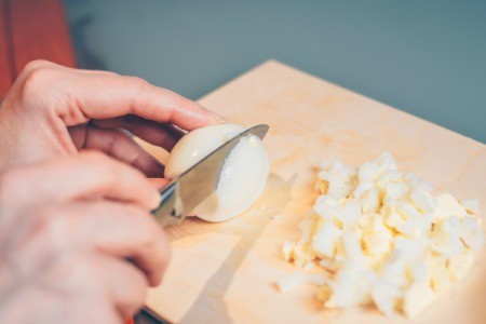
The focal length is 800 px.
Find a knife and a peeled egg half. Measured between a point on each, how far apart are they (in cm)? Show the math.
Knife: at (198, 181), depth ≈ 40.1 cm
Peeled egg half: at (233, 170), depth ≈ 42.4 cm
Offset across the image ≈ 1.9 cm
Depth offset = 42.4 - 40.1 = 2.3 cm
Total distance = √(offset across the image² + depth offset²) = √(1.9² + 2.3²) = 3.0 cm
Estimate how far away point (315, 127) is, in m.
0.492
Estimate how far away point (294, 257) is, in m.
0.409
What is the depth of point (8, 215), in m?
0.309
